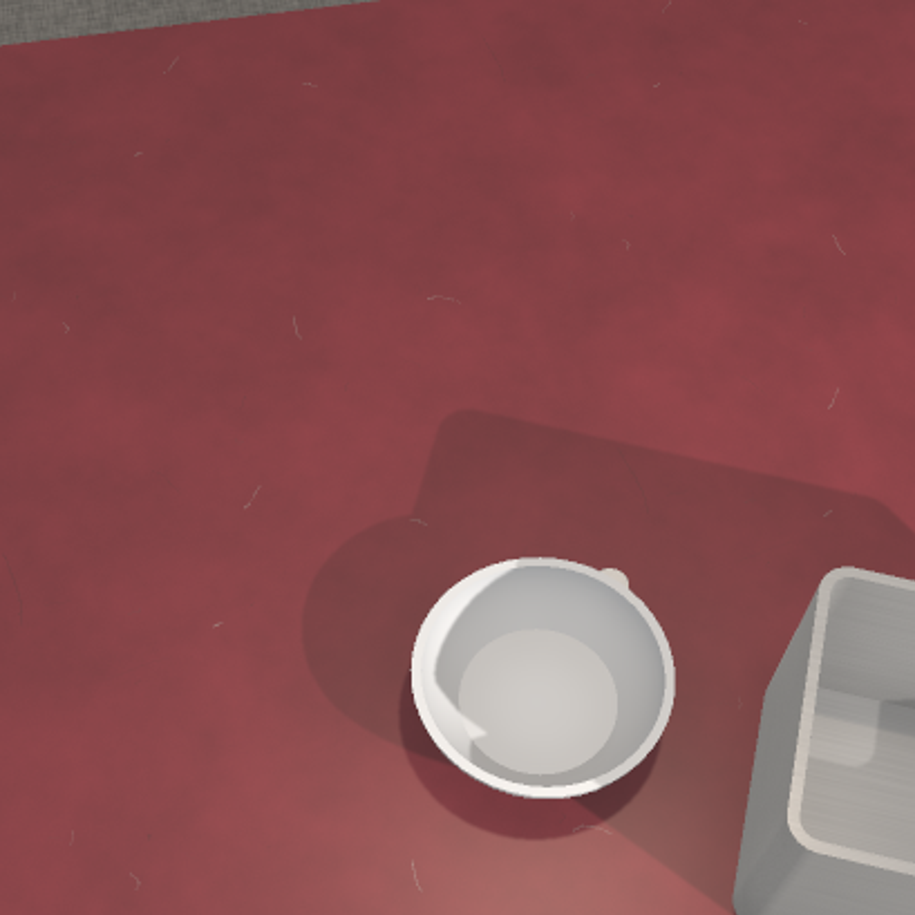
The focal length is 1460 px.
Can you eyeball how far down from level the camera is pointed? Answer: 56°
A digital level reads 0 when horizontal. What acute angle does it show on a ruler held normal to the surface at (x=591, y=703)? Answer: 90°
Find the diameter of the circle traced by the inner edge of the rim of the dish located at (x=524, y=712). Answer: 4.5 inches
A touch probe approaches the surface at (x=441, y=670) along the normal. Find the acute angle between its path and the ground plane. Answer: 35°
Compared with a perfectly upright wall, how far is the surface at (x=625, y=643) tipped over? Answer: 34°
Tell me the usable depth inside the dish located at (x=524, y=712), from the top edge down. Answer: 1.2 inches
